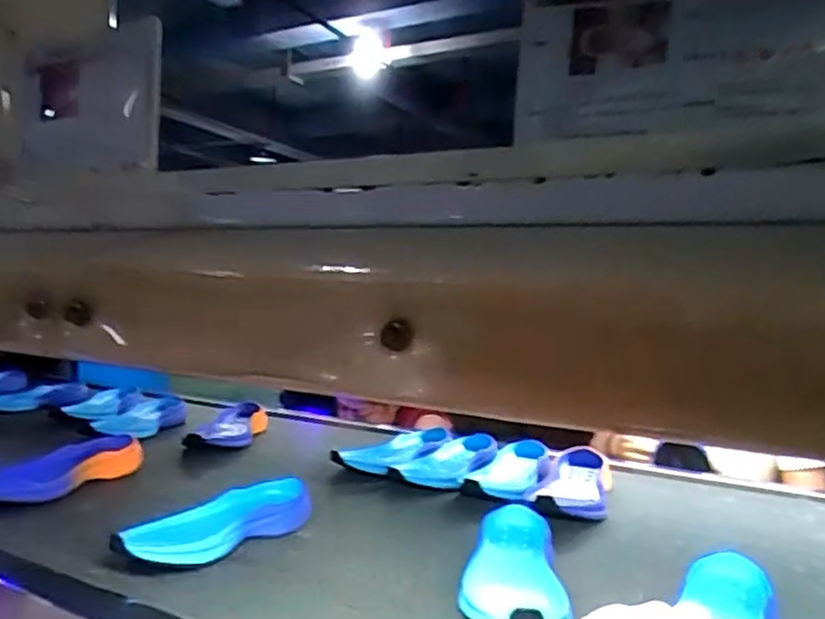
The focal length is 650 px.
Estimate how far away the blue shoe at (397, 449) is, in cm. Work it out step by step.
Opposite edges: (333, 462), (450, 434)
Actual span across the line of sight ≈ 18.6 cm
Apparent span = √((450 - 333)² + (462 - 434)²) = 120 px
Distance = focal length · actual span / apparent span = 650 · 18.6 / 120 = 100.8 cm
